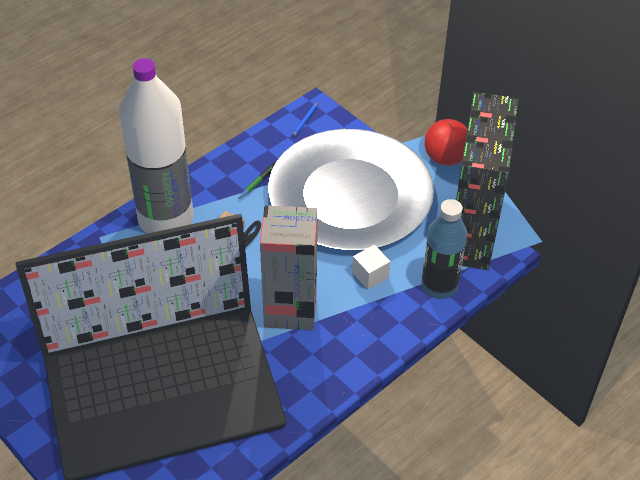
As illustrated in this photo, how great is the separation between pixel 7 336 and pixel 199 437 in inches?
13.26

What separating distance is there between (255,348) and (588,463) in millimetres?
1216

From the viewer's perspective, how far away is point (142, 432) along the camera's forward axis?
57.69 inches

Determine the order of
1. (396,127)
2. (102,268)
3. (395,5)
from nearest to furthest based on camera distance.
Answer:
(102,268)
(396,127)
(395,5)

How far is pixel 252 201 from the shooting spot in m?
1.753

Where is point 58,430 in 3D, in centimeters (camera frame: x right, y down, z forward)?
(-35.1, 25.5, 146.6)

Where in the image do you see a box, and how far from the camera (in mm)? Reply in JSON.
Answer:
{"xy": [289, 266], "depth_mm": 1481}

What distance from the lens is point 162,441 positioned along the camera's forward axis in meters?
1.457

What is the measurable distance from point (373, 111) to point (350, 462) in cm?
116.1

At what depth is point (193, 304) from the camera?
1557 millimetres

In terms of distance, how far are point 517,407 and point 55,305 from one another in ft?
4.610

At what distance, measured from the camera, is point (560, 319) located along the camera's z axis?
2375 millimetres

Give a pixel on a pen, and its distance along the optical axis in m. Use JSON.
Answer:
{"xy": [257, 180], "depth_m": 1.771}

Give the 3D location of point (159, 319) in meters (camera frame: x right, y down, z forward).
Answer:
(-0.229, 0.113, 1.557)

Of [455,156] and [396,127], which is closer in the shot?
[455,156]

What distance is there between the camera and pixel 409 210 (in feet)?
5.672

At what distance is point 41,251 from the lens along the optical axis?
286.8cm

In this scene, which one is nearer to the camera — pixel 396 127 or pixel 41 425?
pixel 41 425

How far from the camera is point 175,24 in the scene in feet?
11.404
